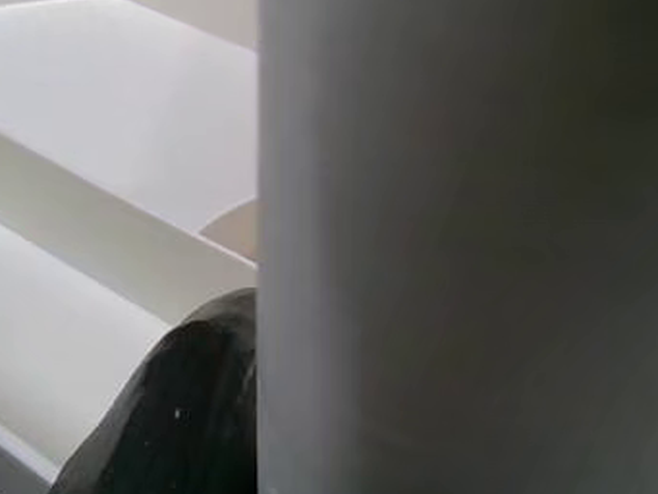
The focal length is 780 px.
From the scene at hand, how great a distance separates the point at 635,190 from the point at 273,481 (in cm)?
3.5

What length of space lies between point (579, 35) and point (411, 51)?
0.011 meters

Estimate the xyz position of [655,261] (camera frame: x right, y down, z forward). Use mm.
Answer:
(22, 1, 52)

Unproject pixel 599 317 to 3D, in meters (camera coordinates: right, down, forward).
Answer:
(0.019, 0.005, 0.054)

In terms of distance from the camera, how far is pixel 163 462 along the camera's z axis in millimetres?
60

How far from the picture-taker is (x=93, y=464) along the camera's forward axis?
0.200 ft

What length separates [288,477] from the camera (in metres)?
0.061

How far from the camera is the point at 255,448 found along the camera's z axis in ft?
0.207

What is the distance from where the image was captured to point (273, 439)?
0.062 metres

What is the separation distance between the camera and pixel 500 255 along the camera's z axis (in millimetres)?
53

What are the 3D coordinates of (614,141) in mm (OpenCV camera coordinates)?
(18, -7, 48)

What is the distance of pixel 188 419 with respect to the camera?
0.205 feet

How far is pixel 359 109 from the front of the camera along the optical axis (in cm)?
5.4

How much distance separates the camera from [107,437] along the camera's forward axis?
63 mm

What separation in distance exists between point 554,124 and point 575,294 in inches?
0.50
